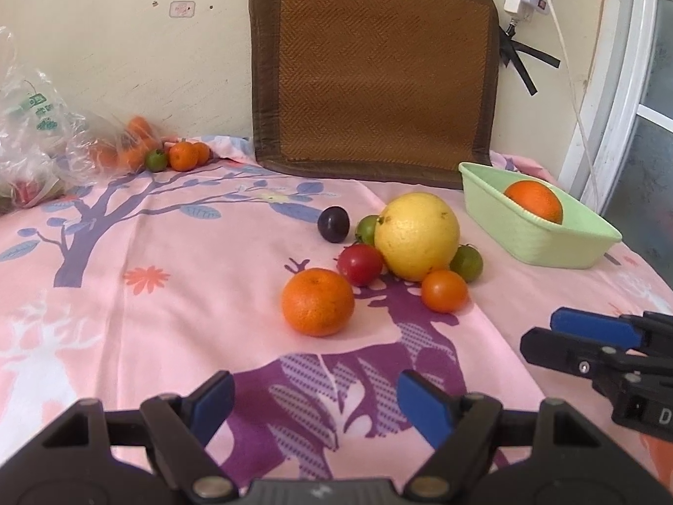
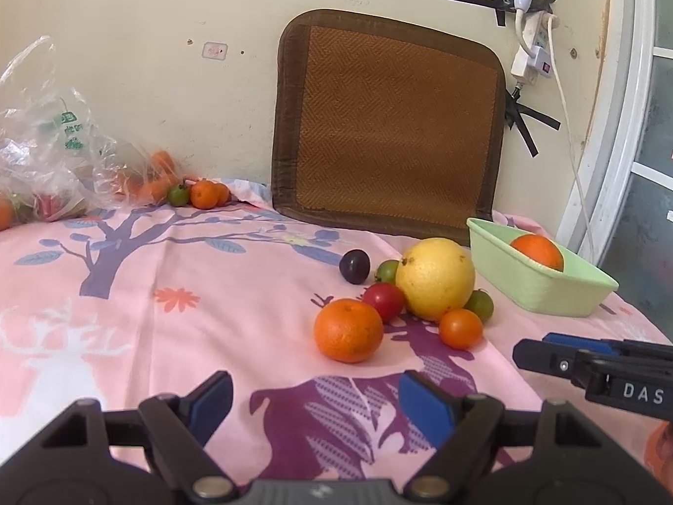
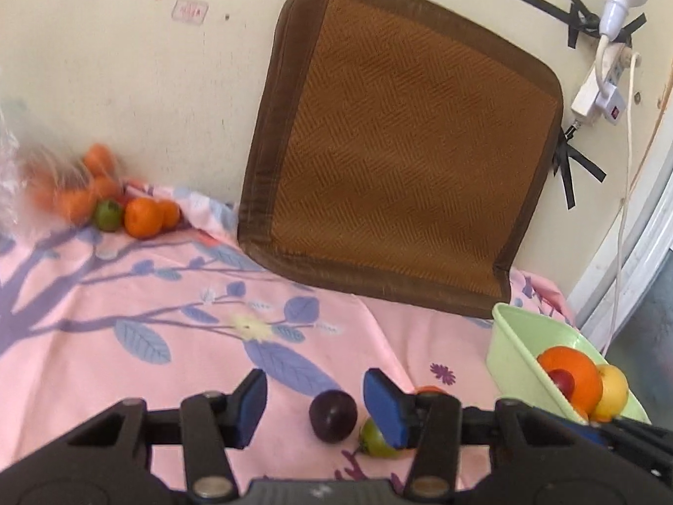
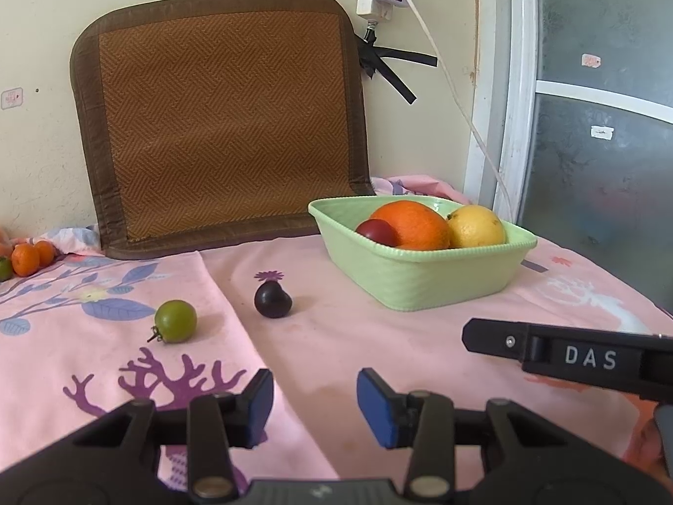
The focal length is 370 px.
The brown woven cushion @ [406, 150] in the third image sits 38.0 cm from the camera.
